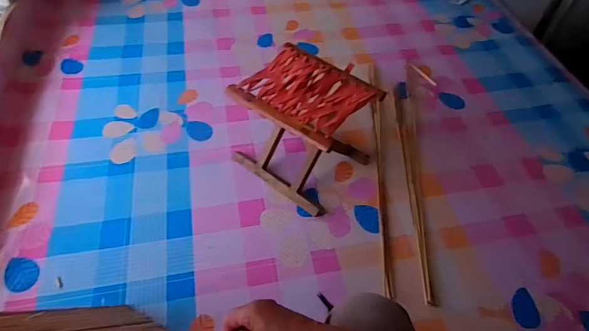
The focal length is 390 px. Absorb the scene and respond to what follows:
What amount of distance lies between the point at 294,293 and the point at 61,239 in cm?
54.8

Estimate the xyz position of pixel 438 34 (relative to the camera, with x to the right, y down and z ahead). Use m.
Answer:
(0.525, -0.475, 1.433)

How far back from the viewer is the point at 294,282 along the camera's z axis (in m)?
0.87

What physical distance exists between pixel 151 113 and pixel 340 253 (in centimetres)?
69.1

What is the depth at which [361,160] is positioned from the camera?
1.07 m

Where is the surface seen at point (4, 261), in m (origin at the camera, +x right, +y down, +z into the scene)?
(-0.679, 0.223, 0.921)

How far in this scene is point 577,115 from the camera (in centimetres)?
117.3

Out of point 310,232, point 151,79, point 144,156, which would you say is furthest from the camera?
point 151,79

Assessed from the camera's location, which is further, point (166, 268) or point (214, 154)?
point (214, 154)

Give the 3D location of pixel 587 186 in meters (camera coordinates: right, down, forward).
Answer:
(0.726, 0.052, 0.977)

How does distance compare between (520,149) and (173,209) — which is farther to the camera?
(520,149)

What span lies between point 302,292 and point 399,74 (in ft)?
2.70

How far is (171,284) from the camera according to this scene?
856mm

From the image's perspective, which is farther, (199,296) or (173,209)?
(173,209)

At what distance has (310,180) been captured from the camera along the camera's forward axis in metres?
1.02

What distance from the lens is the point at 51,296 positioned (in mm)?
819

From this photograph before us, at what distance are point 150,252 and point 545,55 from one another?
139.7 cm

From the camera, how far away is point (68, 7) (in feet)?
4.89

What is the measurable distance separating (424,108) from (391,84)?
13.9 cm

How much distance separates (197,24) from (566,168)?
1255 millimetres

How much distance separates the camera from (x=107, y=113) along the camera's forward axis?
3.780 feet

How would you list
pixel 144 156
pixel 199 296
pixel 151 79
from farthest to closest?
1. pixel 151 79
2. pixel 144 156
3. pixel 199 296

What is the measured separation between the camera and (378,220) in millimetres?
955
